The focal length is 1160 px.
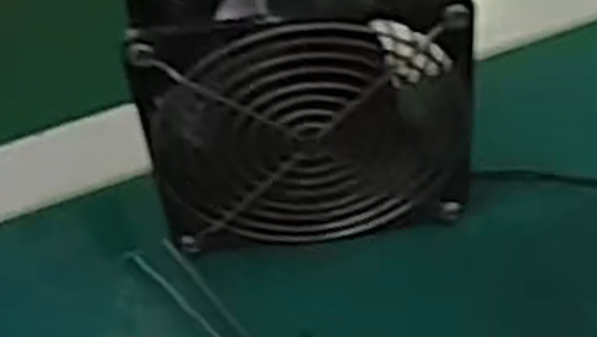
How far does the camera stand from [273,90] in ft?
1.327

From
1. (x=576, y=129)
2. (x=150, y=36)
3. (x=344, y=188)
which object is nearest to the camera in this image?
(x=150, y=36)

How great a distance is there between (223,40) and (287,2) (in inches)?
0.98

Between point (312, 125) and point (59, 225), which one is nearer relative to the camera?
point (312, 125)

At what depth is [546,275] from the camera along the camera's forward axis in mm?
444

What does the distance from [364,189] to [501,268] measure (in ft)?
0.209

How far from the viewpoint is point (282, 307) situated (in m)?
0.454

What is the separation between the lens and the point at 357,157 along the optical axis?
42.8 centimetres

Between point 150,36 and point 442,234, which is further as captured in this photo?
point 442,234

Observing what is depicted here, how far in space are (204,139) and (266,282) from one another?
0.242 feet

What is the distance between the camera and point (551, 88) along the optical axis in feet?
1.644

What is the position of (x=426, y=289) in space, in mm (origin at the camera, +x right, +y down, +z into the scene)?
(50, 48, 452)

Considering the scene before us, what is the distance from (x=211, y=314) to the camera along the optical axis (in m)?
0.449

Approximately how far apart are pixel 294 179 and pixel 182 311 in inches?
2.72

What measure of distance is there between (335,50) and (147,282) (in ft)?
0.417

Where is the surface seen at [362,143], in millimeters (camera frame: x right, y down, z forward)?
(23, -9, 424)

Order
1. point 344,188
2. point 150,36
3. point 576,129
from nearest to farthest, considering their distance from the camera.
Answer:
point 150,36 → point 344,188 → point 576,129

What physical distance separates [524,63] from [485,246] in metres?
0.092

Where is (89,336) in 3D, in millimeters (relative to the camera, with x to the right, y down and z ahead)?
(-77, 62, 432)

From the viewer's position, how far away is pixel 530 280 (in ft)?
1.460

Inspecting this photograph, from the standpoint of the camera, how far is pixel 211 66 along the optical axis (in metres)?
0.392

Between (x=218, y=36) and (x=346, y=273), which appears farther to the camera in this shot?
(x=346, y=273)

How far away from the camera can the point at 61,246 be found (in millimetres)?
465
